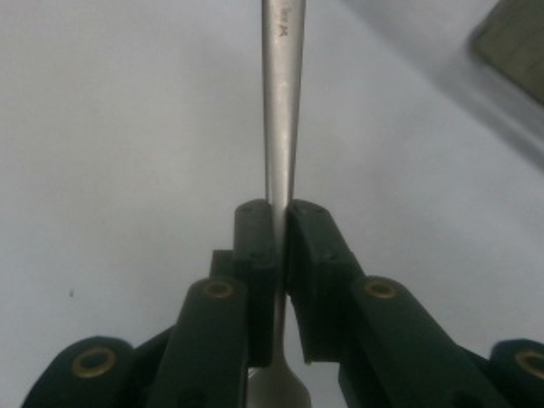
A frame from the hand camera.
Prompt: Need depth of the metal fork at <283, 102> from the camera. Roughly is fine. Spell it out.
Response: Nine centimetres

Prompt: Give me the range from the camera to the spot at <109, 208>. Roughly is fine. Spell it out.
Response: Seventeen centimetres

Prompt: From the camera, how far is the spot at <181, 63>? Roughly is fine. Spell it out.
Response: Eighteen centimetres

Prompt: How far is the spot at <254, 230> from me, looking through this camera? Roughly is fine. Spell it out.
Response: Eight centimetres

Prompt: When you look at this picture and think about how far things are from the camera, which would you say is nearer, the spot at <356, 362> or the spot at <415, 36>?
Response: The spot at <356, 362>

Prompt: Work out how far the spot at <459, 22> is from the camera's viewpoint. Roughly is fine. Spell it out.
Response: Eighteen centimetres

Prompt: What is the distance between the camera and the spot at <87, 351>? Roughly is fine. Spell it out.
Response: Six centimetres

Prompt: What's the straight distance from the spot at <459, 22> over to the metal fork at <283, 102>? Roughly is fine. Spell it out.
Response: Fourteen centimetres

